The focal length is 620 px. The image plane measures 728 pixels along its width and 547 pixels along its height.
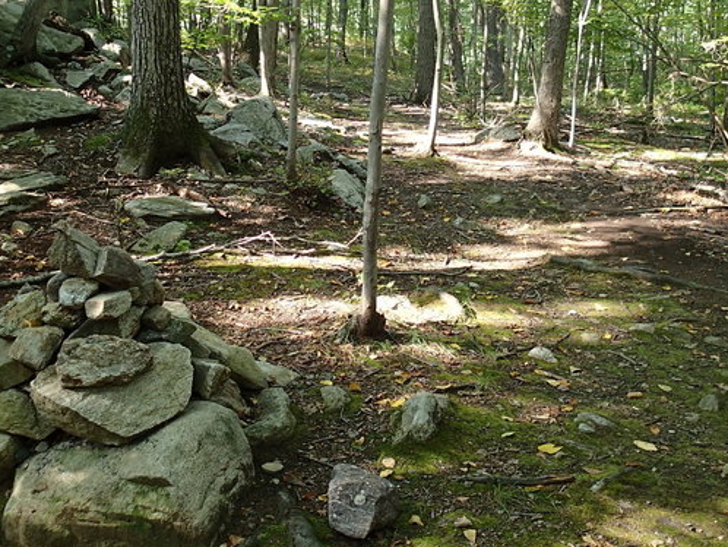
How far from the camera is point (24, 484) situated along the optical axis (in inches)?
119

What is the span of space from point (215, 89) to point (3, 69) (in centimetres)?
435

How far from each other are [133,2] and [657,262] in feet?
23.3

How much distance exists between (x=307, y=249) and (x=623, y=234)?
431cm

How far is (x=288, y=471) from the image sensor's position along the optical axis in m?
3.54

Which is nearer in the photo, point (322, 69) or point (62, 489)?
point (62, 489)

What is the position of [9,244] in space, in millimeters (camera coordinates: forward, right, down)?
(6020, -3498, -289)

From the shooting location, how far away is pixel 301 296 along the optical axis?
5812 mm

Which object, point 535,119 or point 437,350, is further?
point 535,119

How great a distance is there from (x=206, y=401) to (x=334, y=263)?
3.32 m

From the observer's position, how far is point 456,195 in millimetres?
10051

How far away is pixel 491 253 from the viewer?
7693 millimetres

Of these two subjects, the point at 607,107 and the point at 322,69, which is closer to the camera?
the point at 607,107

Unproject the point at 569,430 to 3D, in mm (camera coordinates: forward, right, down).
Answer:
(4064, 1292, 977)

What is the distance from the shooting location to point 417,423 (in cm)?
383

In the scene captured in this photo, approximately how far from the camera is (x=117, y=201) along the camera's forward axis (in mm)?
7127

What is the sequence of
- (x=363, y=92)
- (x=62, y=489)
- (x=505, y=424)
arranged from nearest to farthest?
(x=62, y=489), (x=505, y=424), (x=363, y=92)

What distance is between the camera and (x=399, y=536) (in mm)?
3137

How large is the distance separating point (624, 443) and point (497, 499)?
1.05 m

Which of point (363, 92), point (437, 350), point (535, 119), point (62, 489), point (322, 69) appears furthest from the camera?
point (322, 69)

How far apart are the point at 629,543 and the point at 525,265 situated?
4452 millimetres

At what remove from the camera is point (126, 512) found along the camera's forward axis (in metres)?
2.93

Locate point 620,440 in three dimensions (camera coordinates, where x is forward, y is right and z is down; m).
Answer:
(3.99, 1.58, 1.02)
